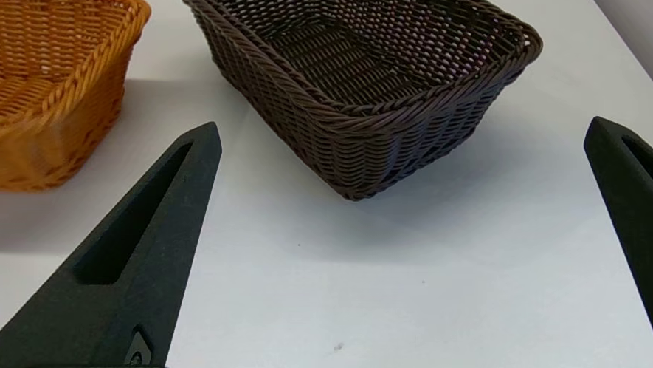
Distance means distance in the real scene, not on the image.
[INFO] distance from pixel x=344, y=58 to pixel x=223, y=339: 0.32 m.
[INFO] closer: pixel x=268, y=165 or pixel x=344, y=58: Pixel x=268, y=165.
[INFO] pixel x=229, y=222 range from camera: 0.33 m.
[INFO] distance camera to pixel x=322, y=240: 0.32 m.
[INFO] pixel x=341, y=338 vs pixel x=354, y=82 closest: Pixel x=341, y=338.
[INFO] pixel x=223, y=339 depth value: 0.27 m.
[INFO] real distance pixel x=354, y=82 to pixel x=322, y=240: 0.20 m.
